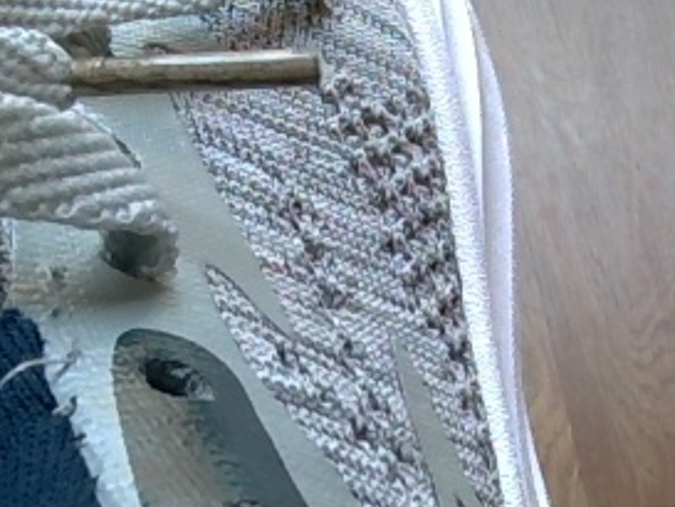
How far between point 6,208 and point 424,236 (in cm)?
4.8

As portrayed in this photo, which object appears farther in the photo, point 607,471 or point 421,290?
point 607,471

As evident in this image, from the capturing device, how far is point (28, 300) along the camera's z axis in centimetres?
7.3

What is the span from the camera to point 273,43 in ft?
0.36

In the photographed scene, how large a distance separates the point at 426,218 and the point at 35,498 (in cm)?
5.6

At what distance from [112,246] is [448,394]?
0.04m

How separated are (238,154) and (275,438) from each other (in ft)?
0.11

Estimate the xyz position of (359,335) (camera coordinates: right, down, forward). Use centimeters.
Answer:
(0.2, 0.8, 9.3)

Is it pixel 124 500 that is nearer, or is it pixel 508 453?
pixel 124 500

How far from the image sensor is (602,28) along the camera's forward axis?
0.65 m

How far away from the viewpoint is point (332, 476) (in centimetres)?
7.6

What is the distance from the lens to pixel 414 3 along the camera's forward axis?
12.4cm

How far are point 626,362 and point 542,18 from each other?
245 mm

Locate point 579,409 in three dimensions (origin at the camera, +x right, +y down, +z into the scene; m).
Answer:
(0.133, 0.085, 0.527)

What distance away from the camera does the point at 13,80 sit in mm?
85

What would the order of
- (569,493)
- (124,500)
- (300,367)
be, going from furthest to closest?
1. (569,493)
2. (300,367)
3. (124,500)

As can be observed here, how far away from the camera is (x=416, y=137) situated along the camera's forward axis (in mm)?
113

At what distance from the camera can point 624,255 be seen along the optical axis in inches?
22.32

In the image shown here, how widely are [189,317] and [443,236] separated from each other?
40 mm

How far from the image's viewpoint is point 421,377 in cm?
9.4

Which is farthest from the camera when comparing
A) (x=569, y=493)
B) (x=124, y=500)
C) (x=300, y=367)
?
(x=569, y=493)

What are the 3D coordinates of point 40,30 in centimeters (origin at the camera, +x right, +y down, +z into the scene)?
(-2.6, -2.0, 9.3)
